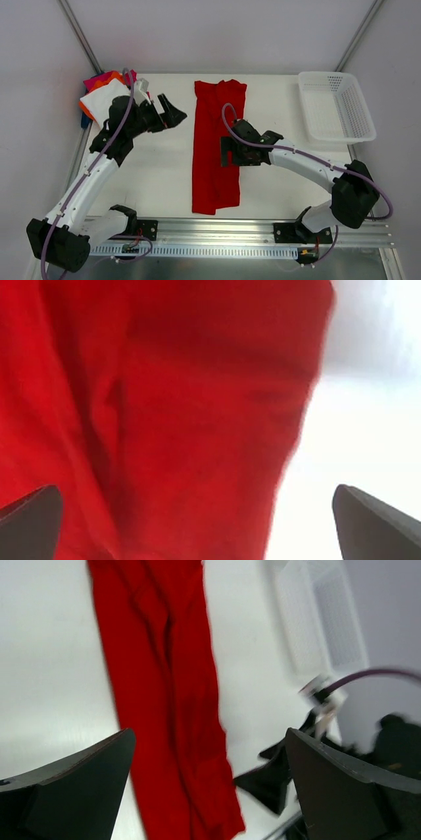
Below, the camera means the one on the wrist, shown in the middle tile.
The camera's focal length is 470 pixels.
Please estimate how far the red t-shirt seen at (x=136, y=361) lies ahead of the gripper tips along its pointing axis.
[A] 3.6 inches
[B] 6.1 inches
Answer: [A] 3.6 inches
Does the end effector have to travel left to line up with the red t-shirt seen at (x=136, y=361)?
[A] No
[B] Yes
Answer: [B] Yes
